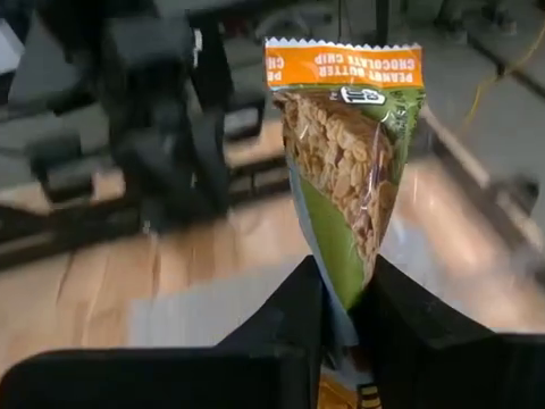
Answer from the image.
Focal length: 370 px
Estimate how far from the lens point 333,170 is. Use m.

Roughly 0.083 metres

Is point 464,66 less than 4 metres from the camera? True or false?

True

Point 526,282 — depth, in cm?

Roughly 36.1 centimetres

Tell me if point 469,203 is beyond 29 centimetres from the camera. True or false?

True

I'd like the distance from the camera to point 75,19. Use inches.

Roughly 11.4 inches

